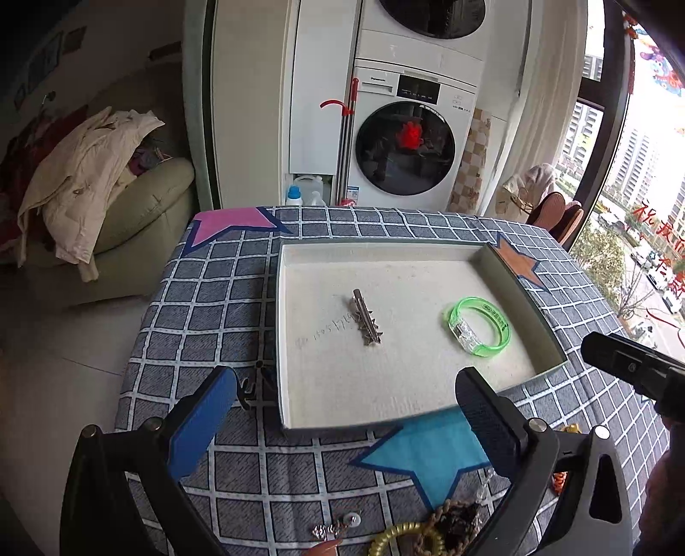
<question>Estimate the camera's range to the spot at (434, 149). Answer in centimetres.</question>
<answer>110.3 centimetres.</answer>
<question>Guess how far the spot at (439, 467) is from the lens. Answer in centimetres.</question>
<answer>16.8 centimetres.</answer>
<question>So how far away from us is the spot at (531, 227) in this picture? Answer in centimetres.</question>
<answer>49.8 centimetres.</answer>
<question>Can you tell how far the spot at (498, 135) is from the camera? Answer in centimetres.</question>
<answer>116.0 centimetres.</answer>
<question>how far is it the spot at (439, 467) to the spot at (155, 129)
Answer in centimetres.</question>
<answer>130.0 centimetres.</answer>
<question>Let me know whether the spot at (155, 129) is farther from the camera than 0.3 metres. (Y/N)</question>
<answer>Y.</answer>
